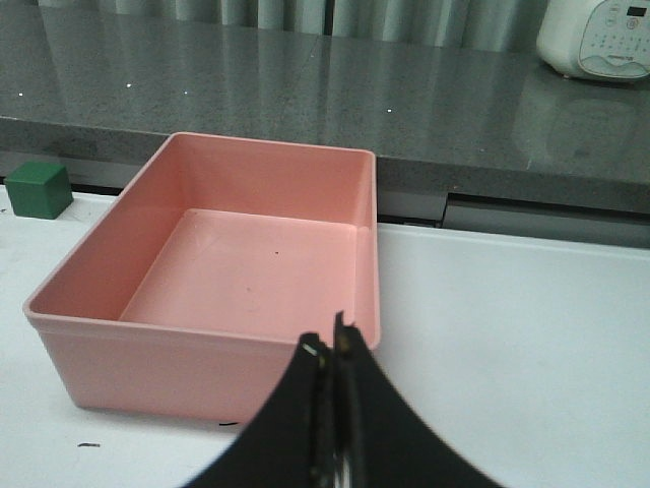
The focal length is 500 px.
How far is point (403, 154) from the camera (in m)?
0.610
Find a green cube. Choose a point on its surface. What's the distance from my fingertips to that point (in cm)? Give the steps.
Where the fingertips would meet: at (334, 369), depth ≈ 11.7 cm
Green cube: at (39, 190), depth ≈ 57.8 cm
Ahead = object depth - fingertip depth = 57.8 - 11.7 = 46.1 cm
Right of the fingertips ≈ -32.7 cm
Down from the fingertips ≈ -7.9 cm
Total distance = √(ahead² + right² + down²) = √(46.1² + (-32.7)² + (-7.9)²) = 57.1 cm
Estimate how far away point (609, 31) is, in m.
0.870
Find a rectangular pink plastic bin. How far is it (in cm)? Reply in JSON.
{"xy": [231, 251], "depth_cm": 56.4}
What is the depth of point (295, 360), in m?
0.098
